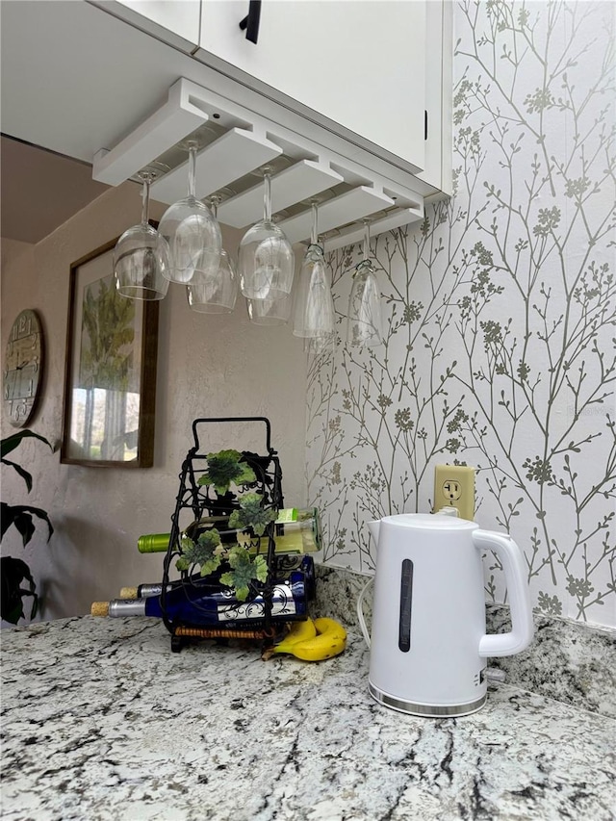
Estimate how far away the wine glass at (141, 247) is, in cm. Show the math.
Opposite edges: (145, 179), (154, 301)
Physical size: about 17.0 cm
Apparent size = sqrt((154 - 145)^2 + (301 - 179)^2) = 122 px
Focal length: about 560 px
Depth = focal length * physical size / apparent size = 560 * 17.0 / 122 = 78.0 cm
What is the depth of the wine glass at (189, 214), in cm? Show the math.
Opposite edges: (191, 143), (209, 281)
Physical size: about 18.4 cm
Apparent size = sqrt((209 - 191)^2 + (281 - 143)^2) = 139 px
Depth = focal length * physical size / apparent size = 560 * 18.4 / 139 = 74.1 cm
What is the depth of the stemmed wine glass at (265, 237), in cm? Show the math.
Opposite edges: (266, 173), (266, 300)
Physical size: about 18.5 cm
Apparent size = 300 - 173 = 127 px
Depth = focal length * physical size / apparent size = 560 * 18.5 / 127 = 81.6 cm
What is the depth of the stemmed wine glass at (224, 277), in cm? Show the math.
Opposite edges: (218, 199), (189, 306)
Physical size: about 16.9 cm
Apparent size = sqrt((218 - 189)^2 + (306 - 199)^2) = 111 px
Depth = focal length * physical size / apparent size = 560 * 16.9 / 111 = 85.3 cm
